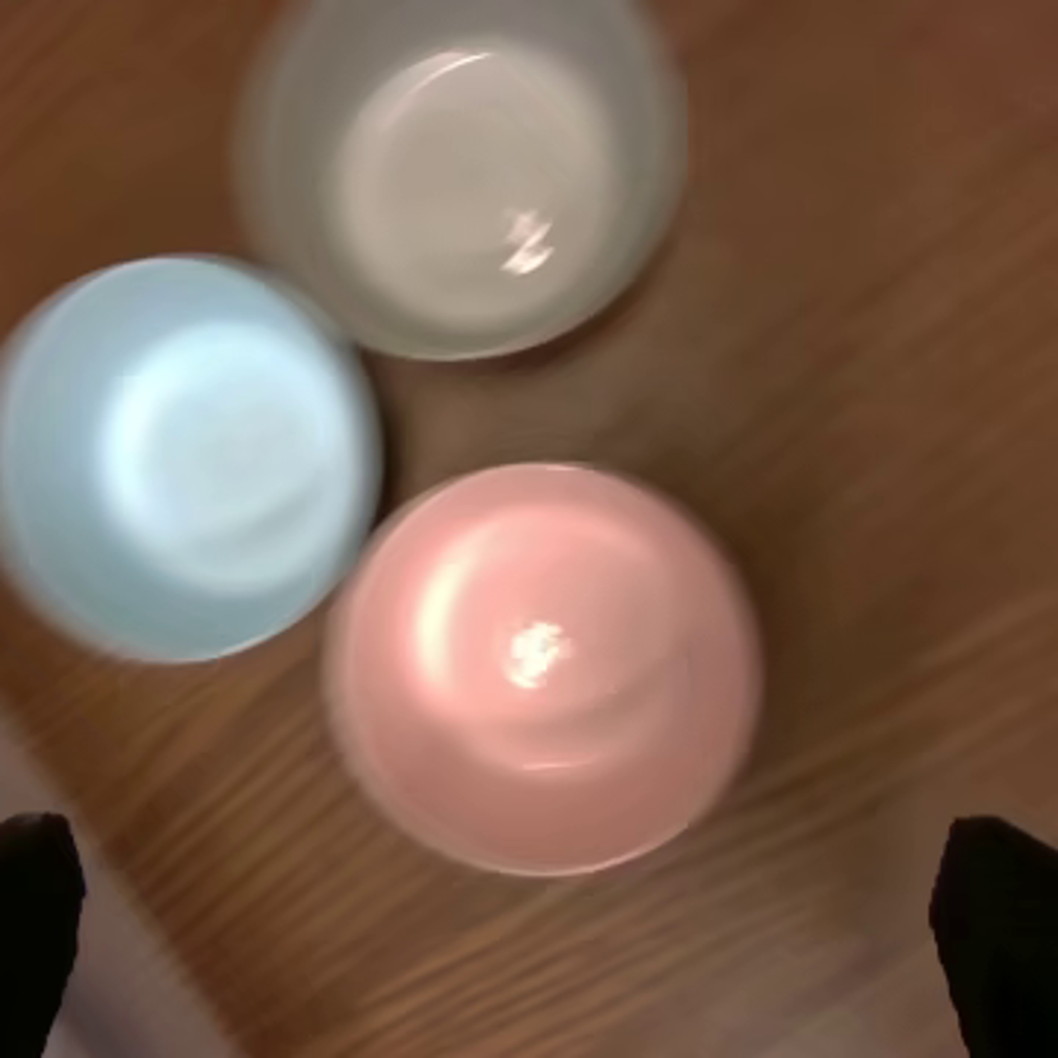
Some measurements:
Suppose the photo fades out column by column, beginning on the right. Is the light blue bowl at pixel (x=177, y=454) gone before the middle of the picture? Return JSON. Answer: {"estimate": "no"}
In photo terms, if a rope tied to the light blue bowl at pixel (x=177, y=454) is pulled rightwards, does the light blue bowl at pixel (x=177, y=454) move toward the centre or away from the centre? Return JSON. Answer: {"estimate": "toward the centre"}
